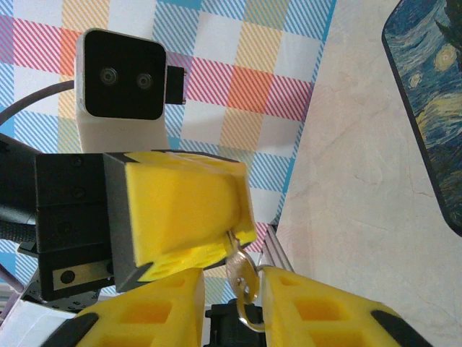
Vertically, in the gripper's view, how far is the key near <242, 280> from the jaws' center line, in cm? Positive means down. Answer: -0.4
